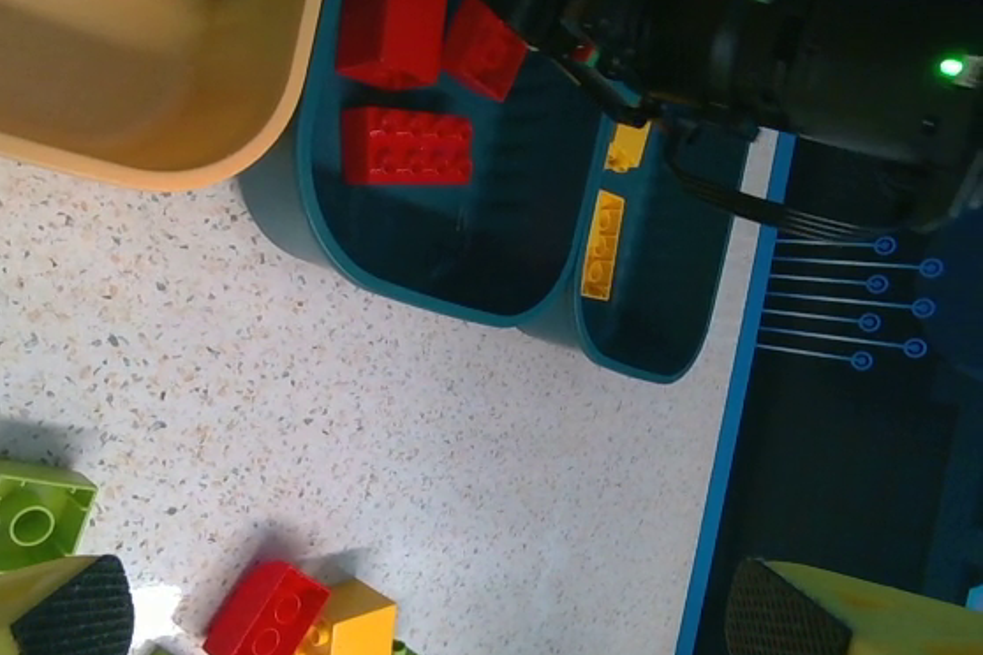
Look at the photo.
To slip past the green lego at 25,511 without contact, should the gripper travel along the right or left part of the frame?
right

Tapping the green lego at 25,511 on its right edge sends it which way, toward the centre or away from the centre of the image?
away from the centre

